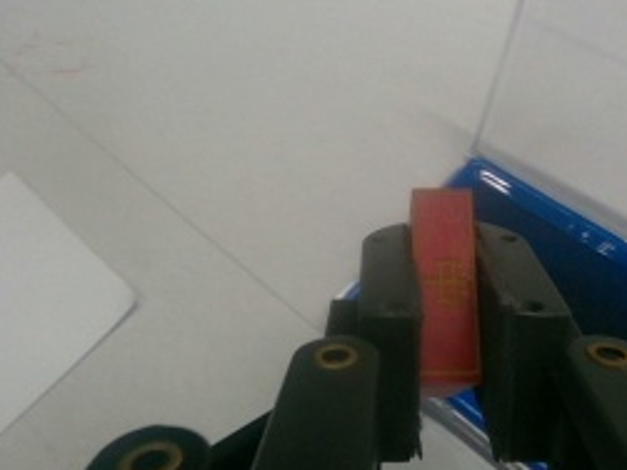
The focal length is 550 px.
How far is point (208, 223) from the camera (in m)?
0.23
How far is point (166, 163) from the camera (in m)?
0.25
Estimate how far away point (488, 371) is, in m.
0.08
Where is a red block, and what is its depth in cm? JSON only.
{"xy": [440, 208], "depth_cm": 9.9}
